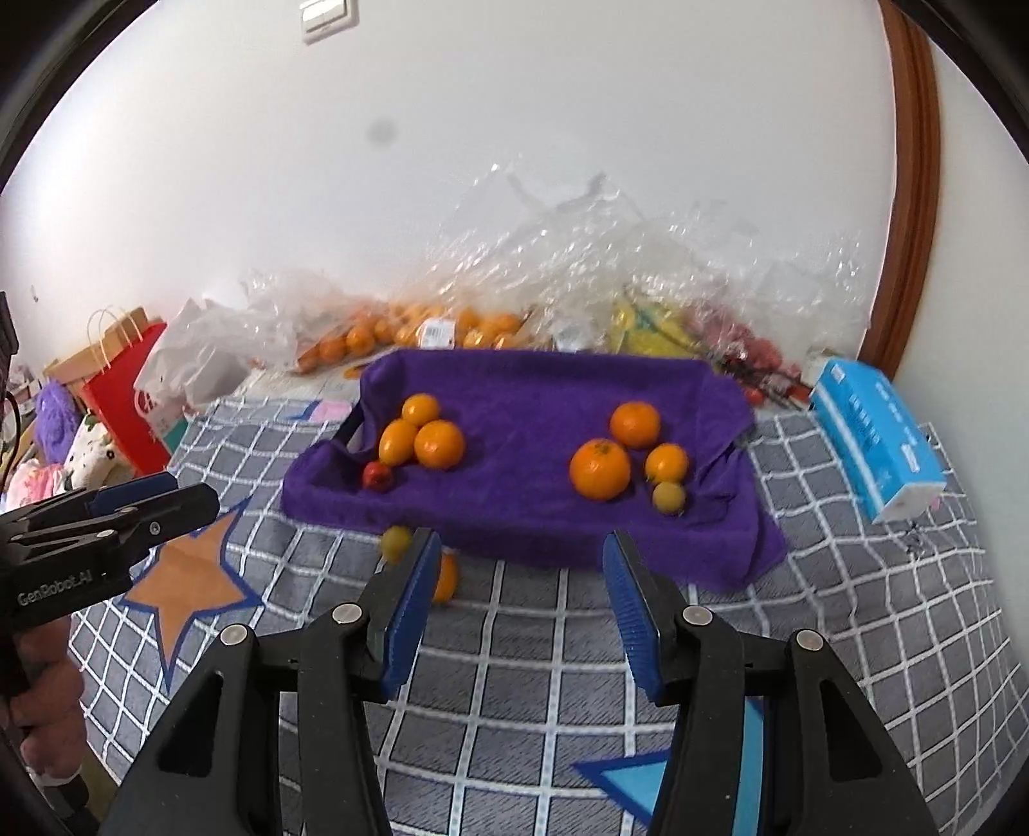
### Checking: how far is the small red fruit seen at x=377, y=477 from my camera right now? Roughly is fine.
Roughly 30 centimetres.

### Nearer to camera: the orange seen at x=598, y=468, or the purple towel seen at x=523, y=410?
The orange.

### Looking at the orange seen at x=598, y=468, how wide is it? Roughly is fine.
Roughly 4 centimetres.

